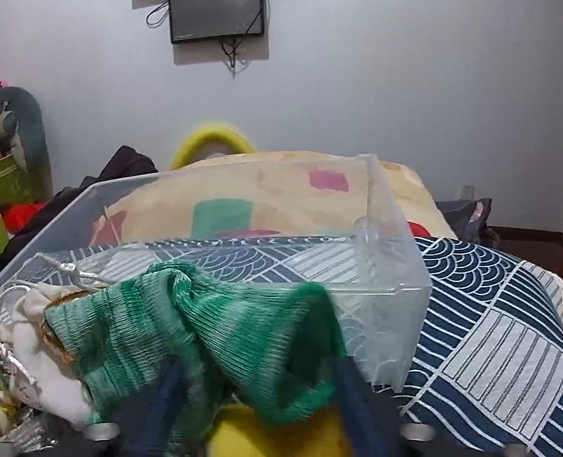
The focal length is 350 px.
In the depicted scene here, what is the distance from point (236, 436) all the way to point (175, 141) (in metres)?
1.60

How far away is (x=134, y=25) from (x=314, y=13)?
78.6 cm

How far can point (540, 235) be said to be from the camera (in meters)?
1.75

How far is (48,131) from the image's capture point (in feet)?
4.85

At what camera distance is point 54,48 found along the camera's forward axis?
4.227 feet

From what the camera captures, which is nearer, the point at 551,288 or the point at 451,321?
the point at 451,321

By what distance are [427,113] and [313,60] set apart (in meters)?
0.57

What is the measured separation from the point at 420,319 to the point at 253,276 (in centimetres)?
15.0

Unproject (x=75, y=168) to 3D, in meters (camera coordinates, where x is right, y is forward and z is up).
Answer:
(-1.055, 1.580, 0.350)

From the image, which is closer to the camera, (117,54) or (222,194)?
(222,194)

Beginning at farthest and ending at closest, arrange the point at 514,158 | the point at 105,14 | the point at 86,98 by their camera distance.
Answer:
1. the point at 514,158
2. the point at 86,98
3. the point at 105,14

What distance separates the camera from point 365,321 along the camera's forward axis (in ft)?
0.48

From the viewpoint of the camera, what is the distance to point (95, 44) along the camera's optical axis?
4.313ft

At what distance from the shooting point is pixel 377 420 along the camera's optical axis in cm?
7.4

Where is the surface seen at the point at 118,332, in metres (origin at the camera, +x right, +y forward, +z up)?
(-0.055, 0.106, -0.034)

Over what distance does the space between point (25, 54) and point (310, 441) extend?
202.2cm

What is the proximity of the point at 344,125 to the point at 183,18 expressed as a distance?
84.5 cm

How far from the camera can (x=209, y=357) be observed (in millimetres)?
102

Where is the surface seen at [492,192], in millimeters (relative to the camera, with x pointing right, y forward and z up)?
(1144, 1652, 237)

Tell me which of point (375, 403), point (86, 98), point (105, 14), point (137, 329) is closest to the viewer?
point (375, 403)

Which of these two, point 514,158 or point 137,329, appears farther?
point 514,158

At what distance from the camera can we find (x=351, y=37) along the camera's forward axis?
134.7cm

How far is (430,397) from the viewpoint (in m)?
0.16
